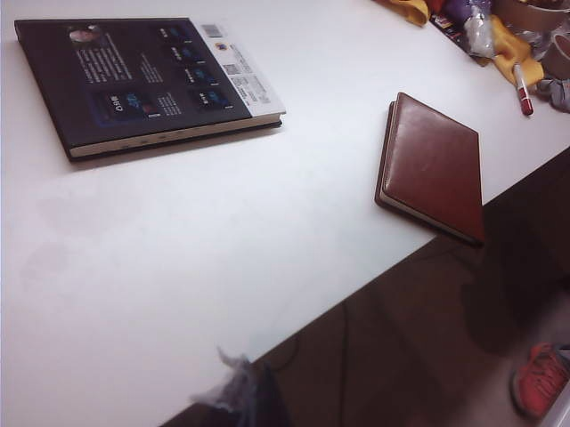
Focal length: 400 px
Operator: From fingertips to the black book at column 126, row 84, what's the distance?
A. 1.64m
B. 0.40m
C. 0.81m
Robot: B. 0.40m
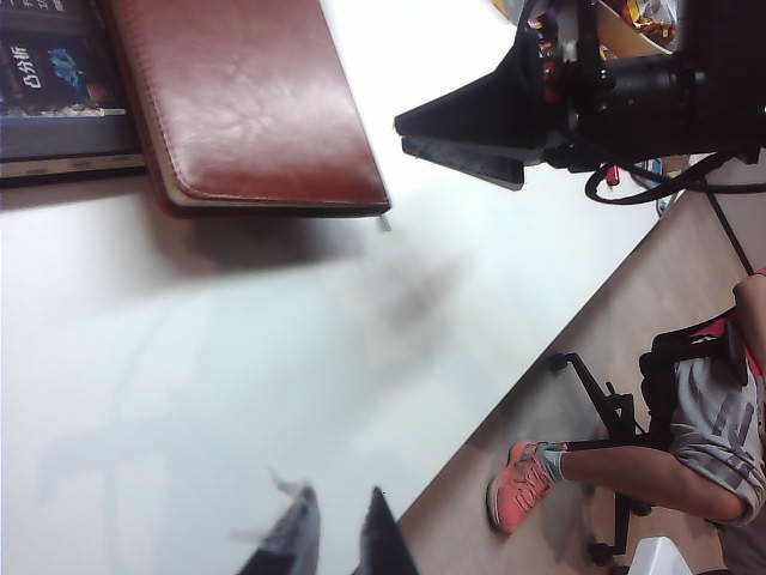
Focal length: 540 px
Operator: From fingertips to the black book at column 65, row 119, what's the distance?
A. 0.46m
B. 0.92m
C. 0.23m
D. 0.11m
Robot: C. 0.23m
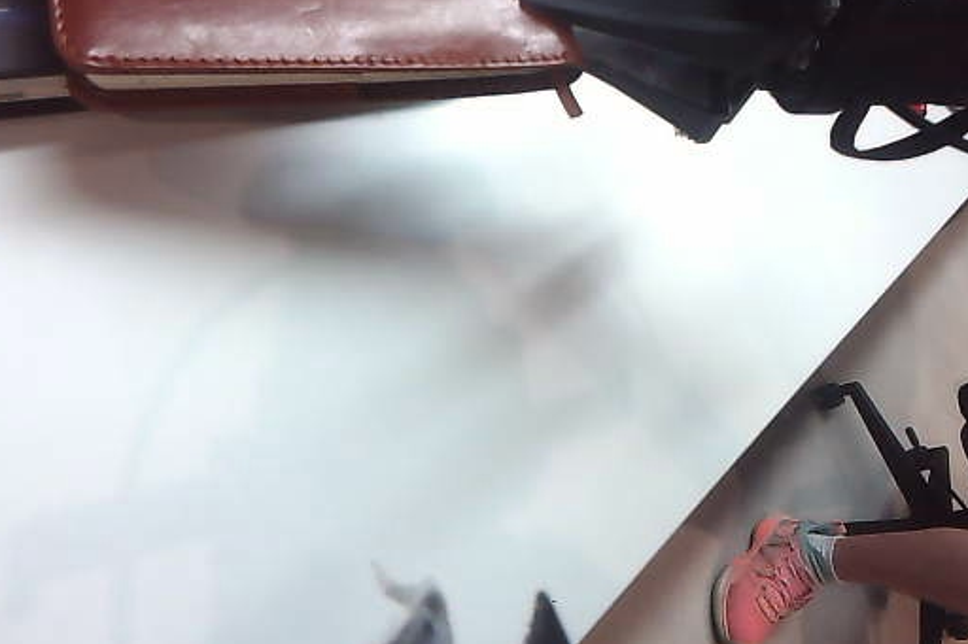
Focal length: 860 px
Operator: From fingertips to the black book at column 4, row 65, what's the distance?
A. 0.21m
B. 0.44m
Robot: A. 0.21m
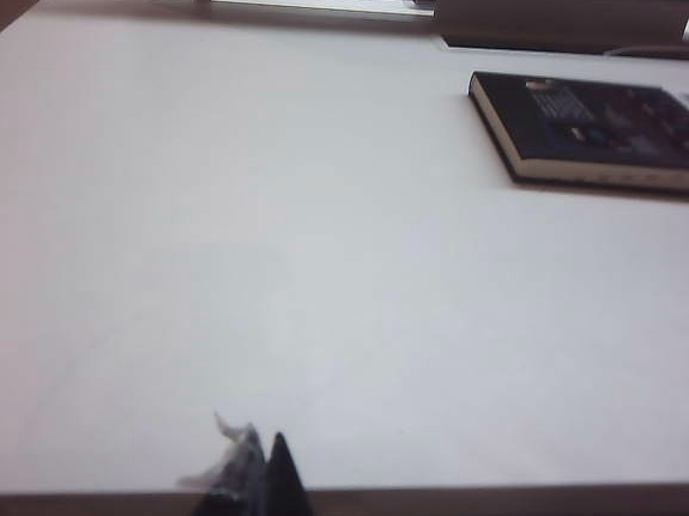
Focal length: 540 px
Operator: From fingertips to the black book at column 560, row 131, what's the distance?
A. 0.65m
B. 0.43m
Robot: B. 0.43m
